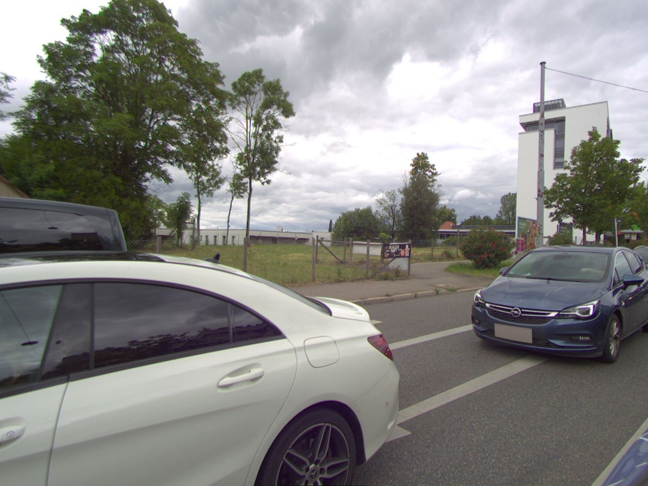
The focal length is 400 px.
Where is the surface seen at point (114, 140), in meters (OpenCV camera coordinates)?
(-11.89, -5.59, 22.97)

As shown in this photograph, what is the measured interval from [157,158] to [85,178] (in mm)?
6717

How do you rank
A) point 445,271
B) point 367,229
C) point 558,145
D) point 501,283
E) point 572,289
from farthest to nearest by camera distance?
point 558,145 → point 367,229 → point 445,271 → point 501,283 → point 572,289

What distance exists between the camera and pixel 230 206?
4068 centimetres

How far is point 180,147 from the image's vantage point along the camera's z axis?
2342 centimetres

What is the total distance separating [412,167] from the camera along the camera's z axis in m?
65.8

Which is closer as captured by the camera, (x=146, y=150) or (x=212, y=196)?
(x=146, y=150)

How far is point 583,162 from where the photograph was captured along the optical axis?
26.0 m

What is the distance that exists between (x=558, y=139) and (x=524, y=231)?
49.8 m

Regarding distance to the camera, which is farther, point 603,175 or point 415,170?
point 415,170

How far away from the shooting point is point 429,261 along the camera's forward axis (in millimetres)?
22917

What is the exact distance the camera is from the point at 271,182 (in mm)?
32621

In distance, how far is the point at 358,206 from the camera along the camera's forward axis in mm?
56118

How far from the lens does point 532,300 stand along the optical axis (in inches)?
200

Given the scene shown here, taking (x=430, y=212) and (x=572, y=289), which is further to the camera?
(x=430, y=212)

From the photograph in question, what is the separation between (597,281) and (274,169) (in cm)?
2855

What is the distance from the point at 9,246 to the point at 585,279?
6108 mm

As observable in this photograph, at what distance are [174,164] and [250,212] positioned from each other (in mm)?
7446

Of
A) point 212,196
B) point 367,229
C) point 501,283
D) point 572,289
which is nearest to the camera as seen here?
point 572,289

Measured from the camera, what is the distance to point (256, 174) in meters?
32.0

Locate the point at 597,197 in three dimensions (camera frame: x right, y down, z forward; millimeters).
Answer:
(17157, -2767, 24937)

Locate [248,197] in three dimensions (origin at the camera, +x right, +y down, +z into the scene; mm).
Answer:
(-6202, -3587, 33065)

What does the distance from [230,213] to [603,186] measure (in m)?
31.4
